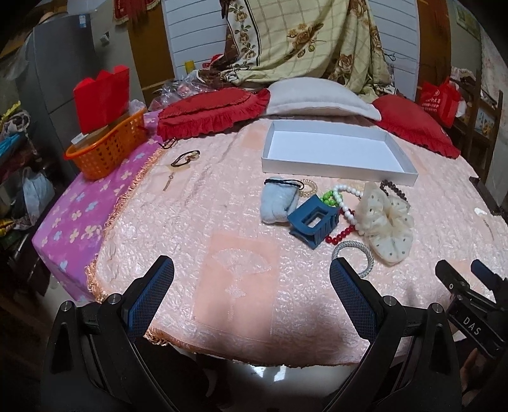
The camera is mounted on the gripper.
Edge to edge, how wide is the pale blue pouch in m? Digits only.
0.056
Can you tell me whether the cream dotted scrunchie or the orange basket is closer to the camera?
cream dotted scrunchie
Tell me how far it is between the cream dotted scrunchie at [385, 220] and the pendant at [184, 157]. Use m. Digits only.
0.444
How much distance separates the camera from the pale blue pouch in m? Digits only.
0.270
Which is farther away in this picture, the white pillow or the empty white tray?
white pillow
